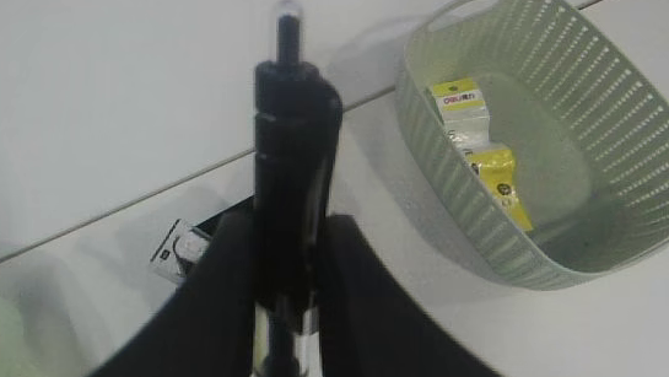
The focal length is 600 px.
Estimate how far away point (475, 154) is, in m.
0.48
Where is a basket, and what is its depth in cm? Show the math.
Location: (595, 71)
Endpoints: (439, 199), (639, 72)
Size in pixels = sqrt((639 - 439)**2 + (199 - 72)**2) = 237 px
True size ~ 17.1 cm
Depth = focal length * true size / size in pixels = 600 * 17.1 / 237 = 43.3 cm
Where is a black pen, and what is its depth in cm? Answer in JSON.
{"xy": [289, 134], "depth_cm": 10.3}
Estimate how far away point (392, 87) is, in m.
0.54
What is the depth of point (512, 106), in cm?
52.9
